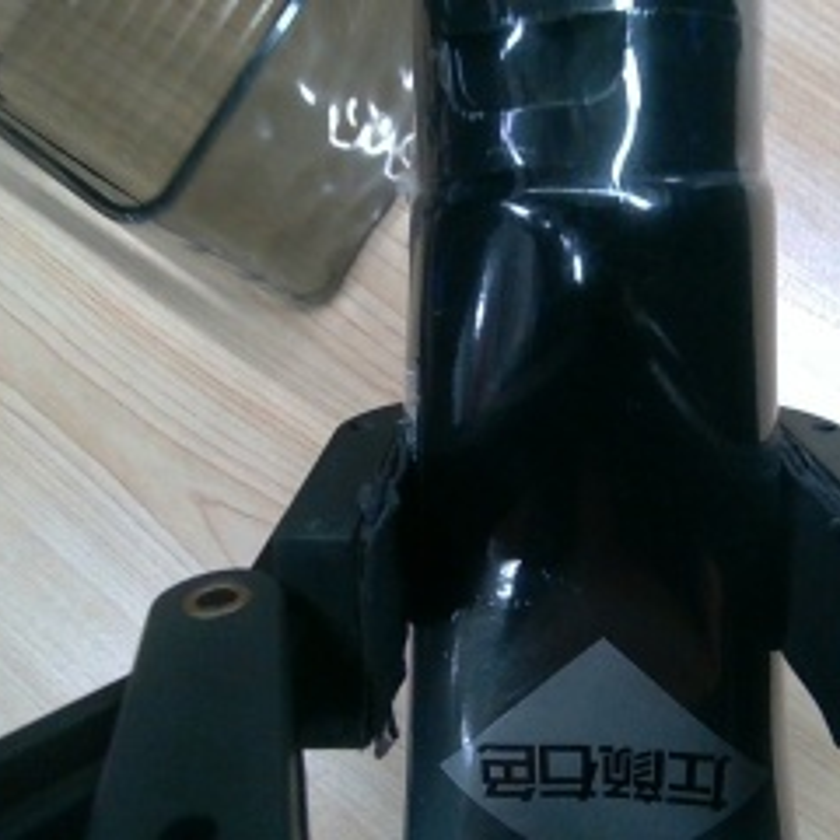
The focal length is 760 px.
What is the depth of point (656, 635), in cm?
7.6
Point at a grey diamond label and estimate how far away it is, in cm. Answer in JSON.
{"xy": [596, 761], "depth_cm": 7.6}
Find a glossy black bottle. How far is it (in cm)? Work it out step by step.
Position in the image: (589, 575)
Edges: (414, 420), (768, 420)
Size in the image = 768 − 414 = 354 px
Physical size ≈ 3.7 cm
Distance = focal length × physical size / size in the image = 760 × 3.7 / 354 = 7.9 cm
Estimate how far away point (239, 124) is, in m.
0.143
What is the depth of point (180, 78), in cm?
23.2
